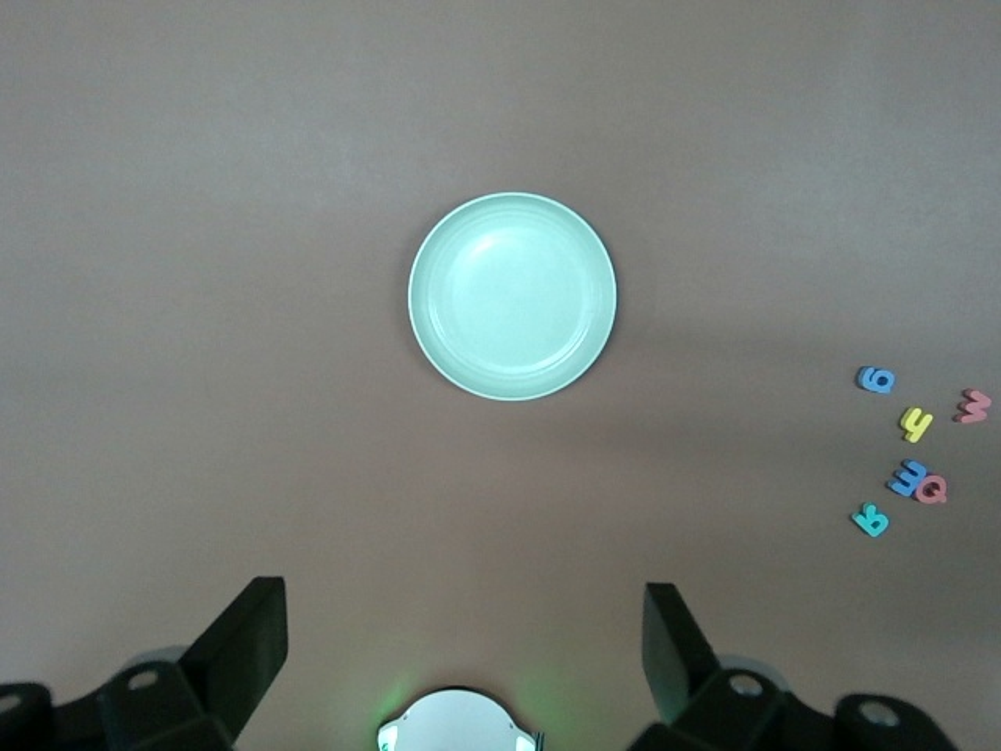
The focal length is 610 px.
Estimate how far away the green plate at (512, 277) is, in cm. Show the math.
Actual size ≈ 19.9 cm
Edge pixels: (512, 193), (512, 399)
Apparent size = 399 - 193 = 206 px
Distance = focal length · actual size / apparent size = 610 · 19.9 / 206 = 58.9 cm
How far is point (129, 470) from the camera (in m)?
0.65
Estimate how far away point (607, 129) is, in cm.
56.8
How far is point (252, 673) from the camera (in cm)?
13.3
